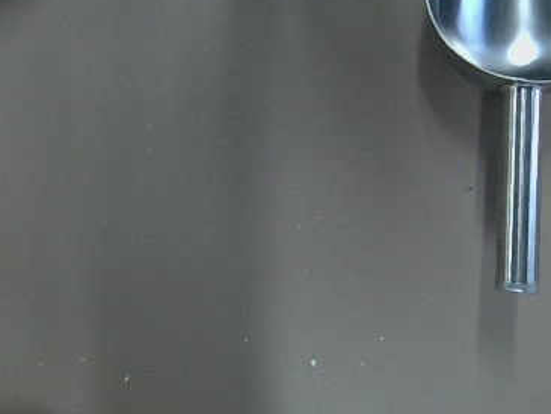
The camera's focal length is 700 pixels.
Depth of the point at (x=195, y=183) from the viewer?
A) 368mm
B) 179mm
A
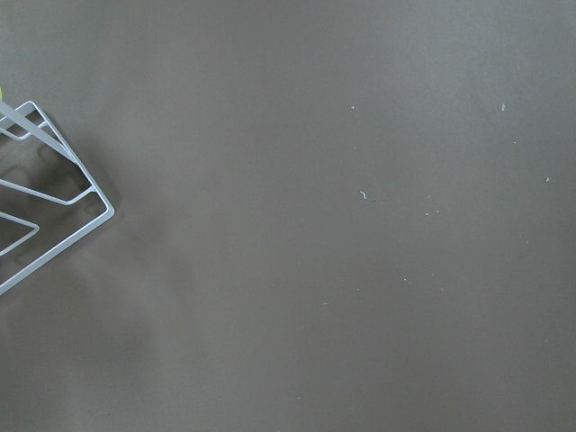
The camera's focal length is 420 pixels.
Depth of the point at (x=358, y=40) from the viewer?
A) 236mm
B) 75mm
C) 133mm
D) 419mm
D
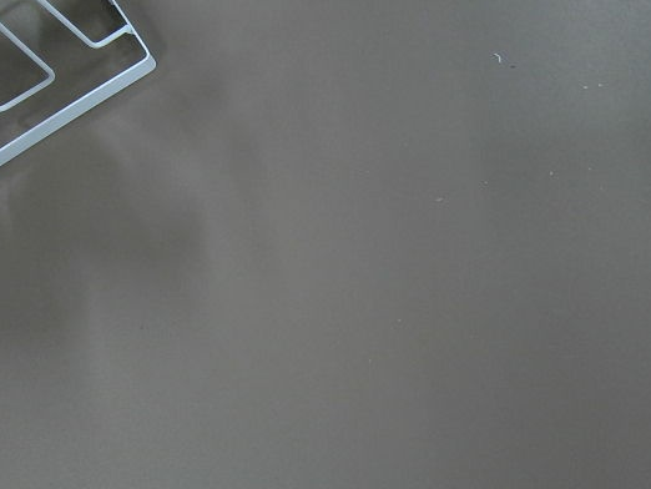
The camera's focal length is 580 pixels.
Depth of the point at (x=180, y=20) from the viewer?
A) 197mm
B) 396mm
B
